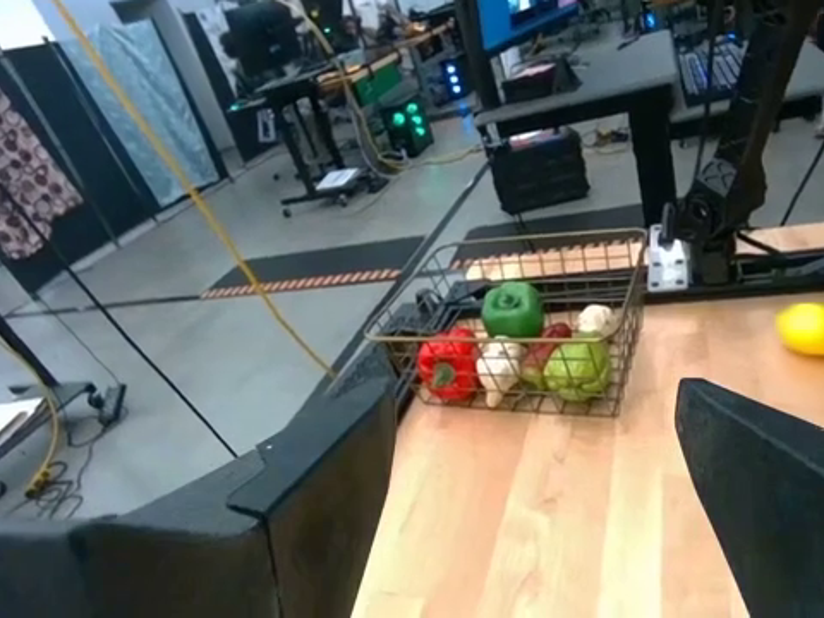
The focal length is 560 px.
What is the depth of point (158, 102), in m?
5.663
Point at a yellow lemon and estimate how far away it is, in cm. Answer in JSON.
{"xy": [814, 327], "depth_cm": 56.4}
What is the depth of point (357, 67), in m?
4.949
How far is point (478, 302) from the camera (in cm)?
81.8
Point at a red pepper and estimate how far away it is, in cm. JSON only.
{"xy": [447, 357], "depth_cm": 64.3}
